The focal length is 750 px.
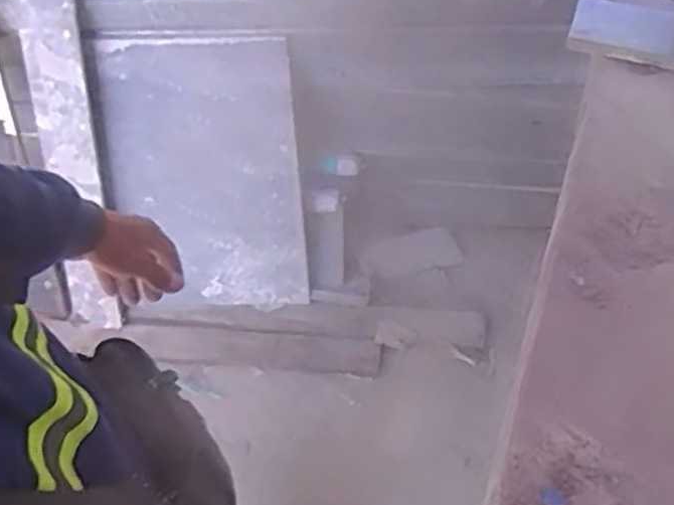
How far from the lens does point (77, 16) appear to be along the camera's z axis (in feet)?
4.15

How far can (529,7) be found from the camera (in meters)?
1.26

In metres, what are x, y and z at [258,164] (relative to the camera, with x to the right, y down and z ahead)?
(-0.153, -0.171, 1.461)

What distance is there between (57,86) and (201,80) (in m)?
0.24

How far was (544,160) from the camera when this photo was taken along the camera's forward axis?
150.8cm

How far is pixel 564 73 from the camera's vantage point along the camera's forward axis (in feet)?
4.53

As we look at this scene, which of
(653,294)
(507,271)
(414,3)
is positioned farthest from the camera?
(507,271)

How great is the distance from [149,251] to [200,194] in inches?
28.25

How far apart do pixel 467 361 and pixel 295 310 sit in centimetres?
38.3

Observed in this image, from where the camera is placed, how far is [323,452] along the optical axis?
1.46 metres

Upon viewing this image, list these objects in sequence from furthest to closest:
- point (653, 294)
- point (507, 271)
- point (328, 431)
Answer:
point (507, 271) > point (328, 431) > point (653, 294)

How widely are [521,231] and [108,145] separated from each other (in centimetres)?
86.8

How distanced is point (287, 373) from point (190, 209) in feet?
1.30

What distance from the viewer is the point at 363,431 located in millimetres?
1488

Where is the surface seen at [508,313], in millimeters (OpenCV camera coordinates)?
(371, 132, 1607)

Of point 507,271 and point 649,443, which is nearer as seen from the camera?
point 649,443

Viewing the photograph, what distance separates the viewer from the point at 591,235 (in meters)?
0.83

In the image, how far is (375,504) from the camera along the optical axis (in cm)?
139.2

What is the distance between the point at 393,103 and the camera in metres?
1.42

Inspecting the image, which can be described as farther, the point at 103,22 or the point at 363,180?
the point at 363,180

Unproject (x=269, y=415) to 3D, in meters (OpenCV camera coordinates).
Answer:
(-0.136, 0.328, 1.514)

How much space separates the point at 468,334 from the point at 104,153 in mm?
817
